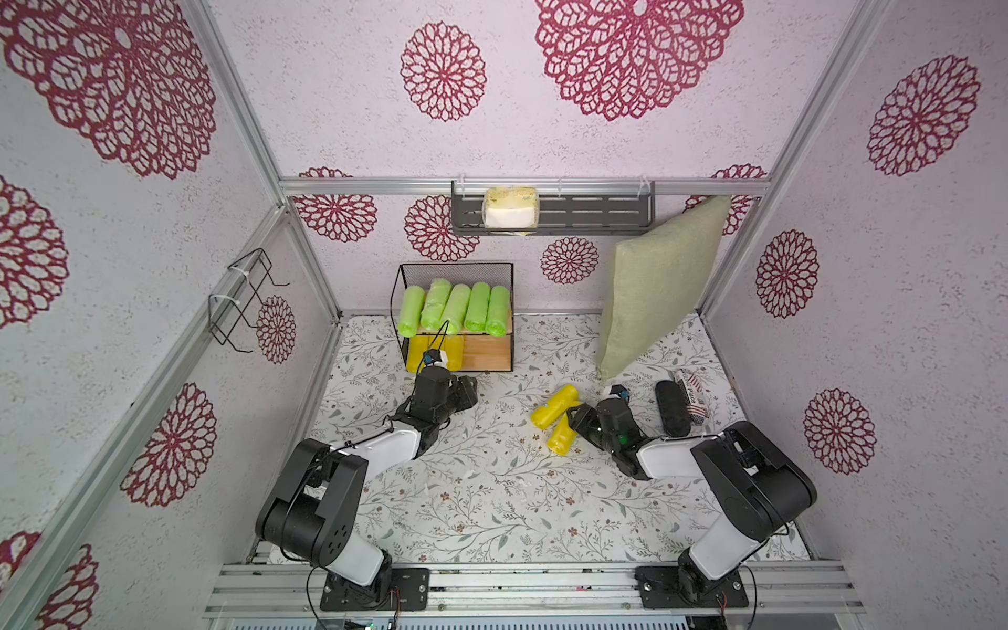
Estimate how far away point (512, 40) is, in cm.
74.4
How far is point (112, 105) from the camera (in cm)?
55.9
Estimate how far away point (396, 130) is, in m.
0.861
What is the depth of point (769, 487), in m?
0.482
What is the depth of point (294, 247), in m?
1.045
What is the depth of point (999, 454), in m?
0.536
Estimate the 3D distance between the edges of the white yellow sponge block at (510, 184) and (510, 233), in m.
0.116
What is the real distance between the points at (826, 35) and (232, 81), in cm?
114.8
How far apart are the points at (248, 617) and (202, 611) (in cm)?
8.7
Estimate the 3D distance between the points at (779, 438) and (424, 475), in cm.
81.9
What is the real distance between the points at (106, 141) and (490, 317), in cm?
68.9
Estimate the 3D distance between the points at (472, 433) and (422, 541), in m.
0.264
